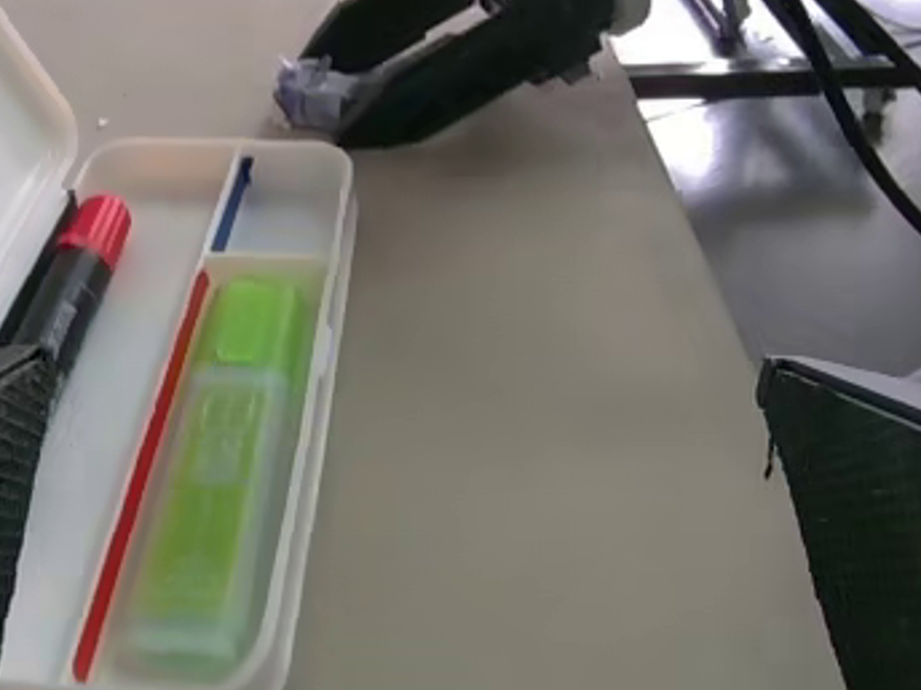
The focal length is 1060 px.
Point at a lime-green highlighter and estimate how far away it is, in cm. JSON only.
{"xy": [207, 565], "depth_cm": 21.6}
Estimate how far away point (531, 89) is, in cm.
38.3
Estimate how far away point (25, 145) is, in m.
0.316
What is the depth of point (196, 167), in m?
0.345
